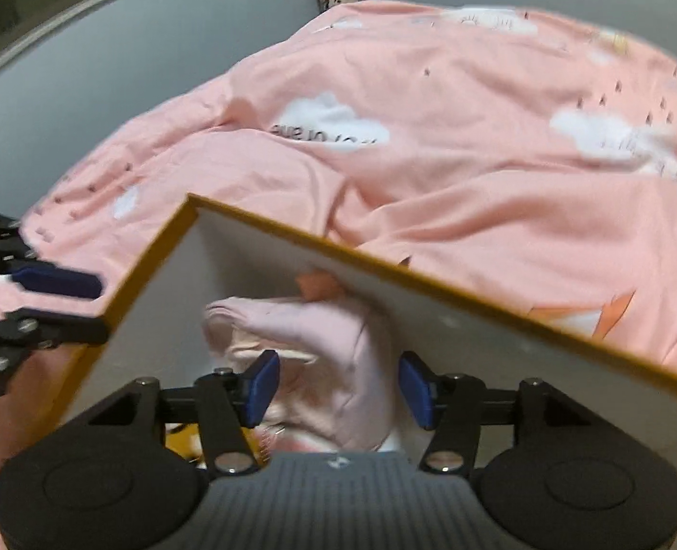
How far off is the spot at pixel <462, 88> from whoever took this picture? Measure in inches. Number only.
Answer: 13.6
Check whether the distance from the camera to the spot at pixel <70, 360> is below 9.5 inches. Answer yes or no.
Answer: yes
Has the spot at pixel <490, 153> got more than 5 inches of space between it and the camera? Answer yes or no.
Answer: yes
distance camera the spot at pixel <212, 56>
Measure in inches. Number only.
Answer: 53.1
